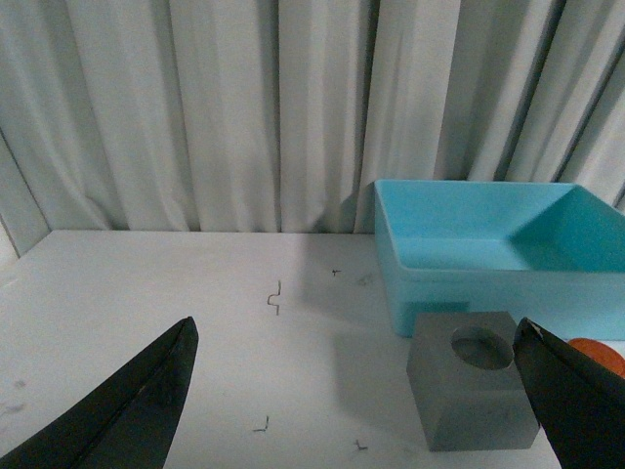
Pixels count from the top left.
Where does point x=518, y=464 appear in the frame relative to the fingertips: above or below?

Below.

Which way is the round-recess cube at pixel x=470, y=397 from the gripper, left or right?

Right.

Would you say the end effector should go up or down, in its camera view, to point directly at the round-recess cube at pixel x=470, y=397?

Down.

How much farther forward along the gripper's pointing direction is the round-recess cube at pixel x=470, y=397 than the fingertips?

0.119 m.

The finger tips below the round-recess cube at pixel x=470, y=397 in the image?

No.

